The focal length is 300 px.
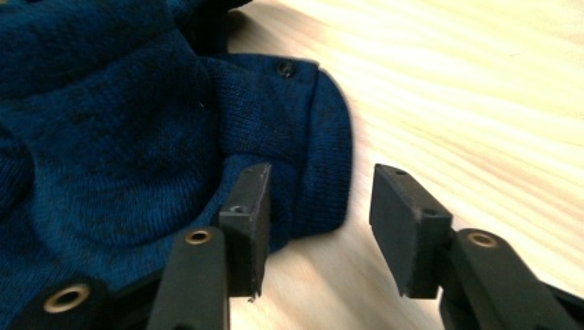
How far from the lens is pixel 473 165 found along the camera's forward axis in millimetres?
130

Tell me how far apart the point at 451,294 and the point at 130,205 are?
0.10 m

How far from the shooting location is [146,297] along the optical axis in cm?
6.3

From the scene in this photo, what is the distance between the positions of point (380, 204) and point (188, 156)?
6.7cm

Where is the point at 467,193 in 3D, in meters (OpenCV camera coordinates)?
(0.074, 0.012, 0.125)

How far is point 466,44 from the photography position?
16.1cm

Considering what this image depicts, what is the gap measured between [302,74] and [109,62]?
0.285 ft

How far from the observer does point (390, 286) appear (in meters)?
0.11

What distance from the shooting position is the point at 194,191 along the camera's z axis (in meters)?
0.11

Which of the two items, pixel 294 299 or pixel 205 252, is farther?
pixel 294 299

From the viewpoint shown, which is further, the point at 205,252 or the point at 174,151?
the point at 174,151

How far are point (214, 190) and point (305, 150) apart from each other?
0.04 metres

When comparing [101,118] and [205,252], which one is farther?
[101,118]

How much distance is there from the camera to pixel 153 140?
0.386ft

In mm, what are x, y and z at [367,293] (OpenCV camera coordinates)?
(29, 49, 114)

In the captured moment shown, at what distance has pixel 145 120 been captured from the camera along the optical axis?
0.375 ft

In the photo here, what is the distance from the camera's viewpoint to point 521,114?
0.14 meters

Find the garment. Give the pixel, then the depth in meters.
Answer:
(324, 158), 0.121 meters
